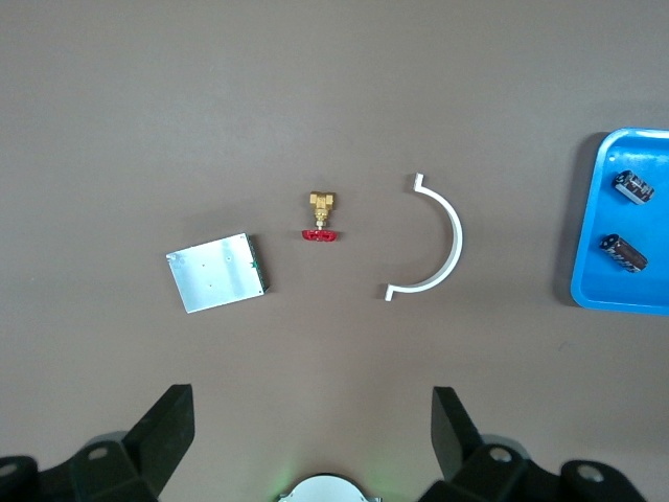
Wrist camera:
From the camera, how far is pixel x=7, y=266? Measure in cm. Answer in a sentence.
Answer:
The distance from the camera to pixel x=7, y=266 is 67.1 cm.
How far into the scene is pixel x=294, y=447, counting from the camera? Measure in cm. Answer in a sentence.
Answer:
Pixel x=294, y=447 appears at a camera distance of 71.5 cm.
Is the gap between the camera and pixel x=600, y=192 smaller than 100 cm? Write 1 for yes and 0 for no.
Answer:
1
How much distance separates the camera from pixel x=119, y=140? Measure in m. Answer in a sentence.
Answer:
Looking through the camera, pixel x=119, y=140 is about 0.621 m away.
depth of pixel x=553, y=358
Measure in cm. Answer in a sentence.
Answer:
Pixel x=553, y=358 is at a depth of 65.8 cm.
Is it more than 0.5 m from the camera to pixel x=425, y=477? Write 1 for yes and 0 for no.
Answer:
1
